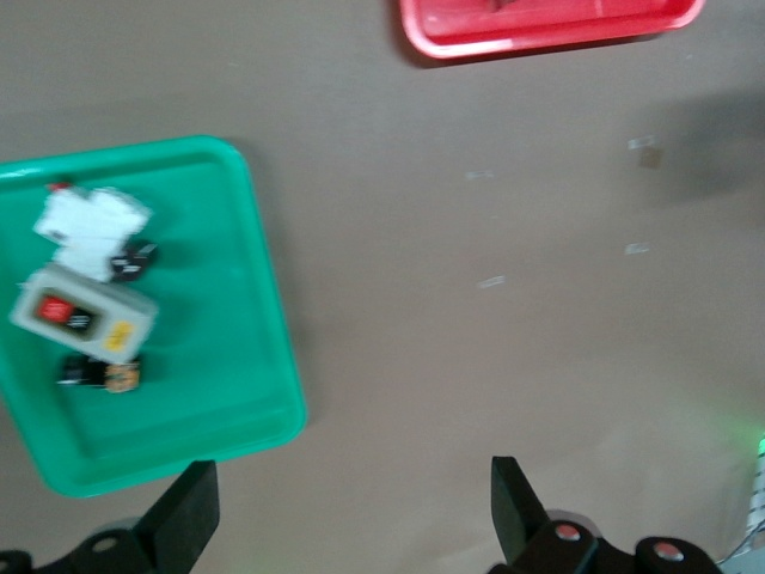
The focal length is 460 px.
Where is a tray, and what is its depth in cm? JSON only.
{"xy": [219, 397], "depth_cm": 51.1}
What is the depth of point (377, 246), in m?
0.51
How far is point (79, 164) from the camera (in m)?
0.40
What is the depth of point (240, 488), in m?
0.55
